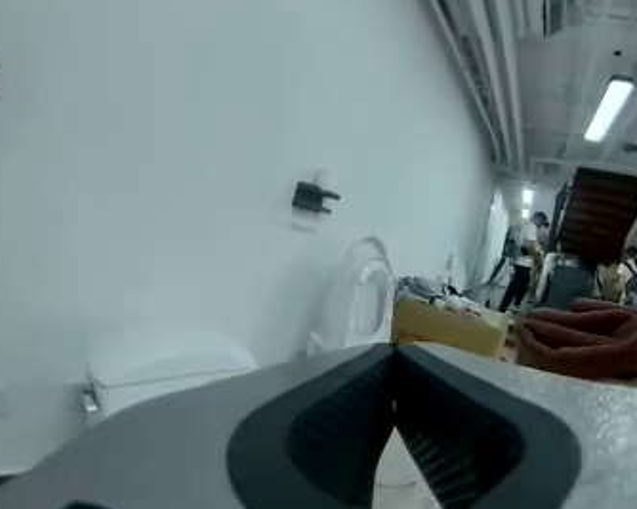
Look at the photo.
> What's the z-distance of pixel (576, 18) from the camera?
It's 106.8 cm away.
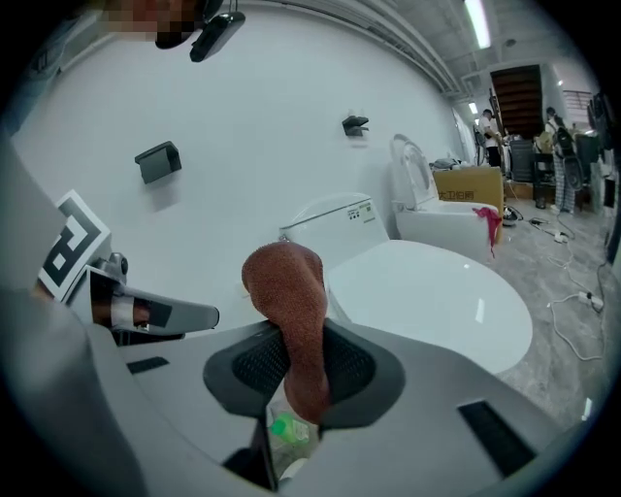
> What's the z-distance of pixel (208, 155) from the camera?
It's 52.8 cm away.
